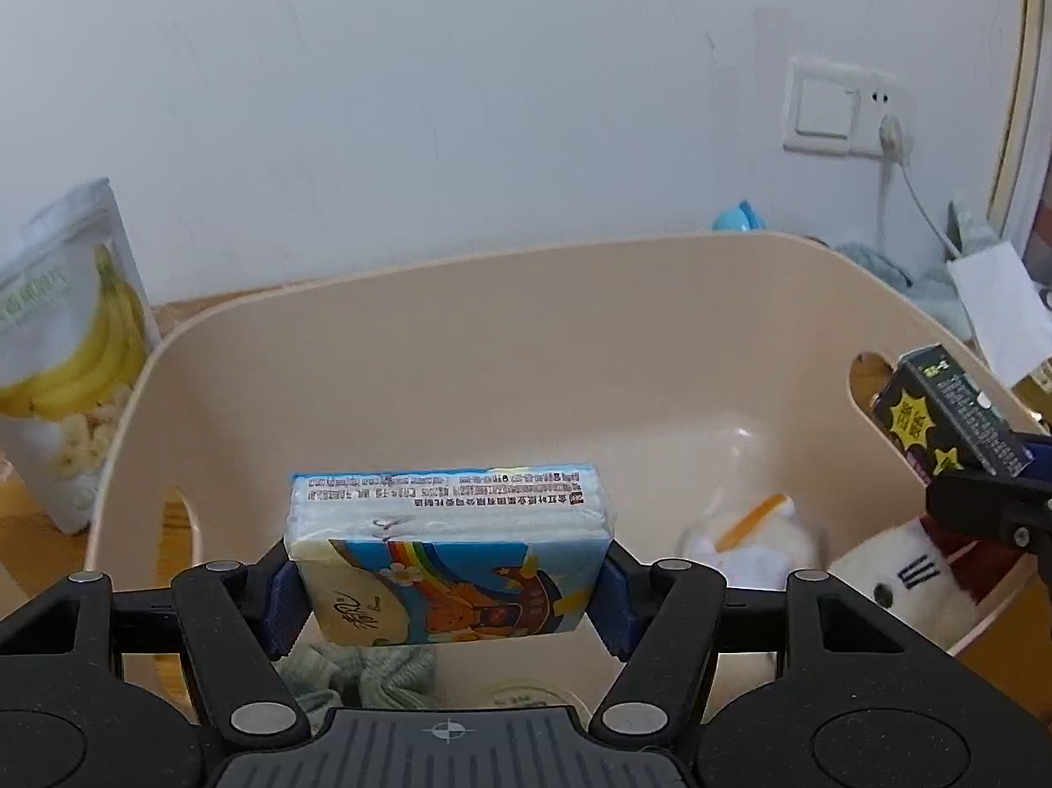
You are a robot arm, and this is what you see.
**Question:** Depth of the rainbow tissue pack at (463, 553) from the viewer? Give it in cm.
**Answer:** 11.2 centimetres

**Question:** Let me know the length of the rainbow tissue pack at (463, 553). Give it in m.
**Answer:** 0.058 metres

